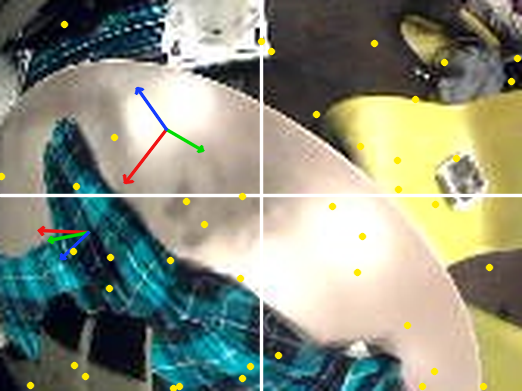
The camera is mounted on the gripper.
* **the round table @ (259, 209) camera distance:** 198 mm.
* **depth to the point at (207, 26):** 250 mm.
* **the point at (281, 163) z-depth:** 201 mm.
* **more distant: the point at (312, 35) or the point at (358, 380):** The point at (312, 35).
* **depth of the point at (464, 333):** 179 mm.
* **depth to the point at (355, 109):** 540 mm.
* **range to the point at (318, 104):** 1002 mm.
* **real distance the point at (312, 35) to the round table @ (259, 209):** 1211 mm.
